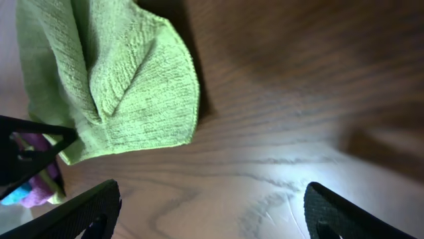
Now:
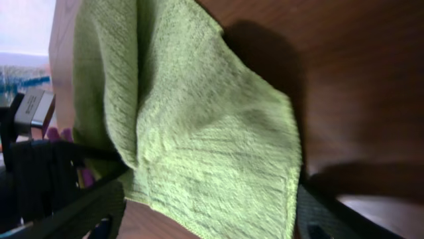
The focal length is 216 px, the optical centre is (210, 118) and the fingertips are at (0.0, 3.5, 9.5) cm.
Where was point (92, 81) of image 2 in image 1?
[41, 68]
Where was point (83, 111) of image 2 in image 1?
[35, 94]
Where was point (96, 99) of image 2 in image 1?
[47, 82]
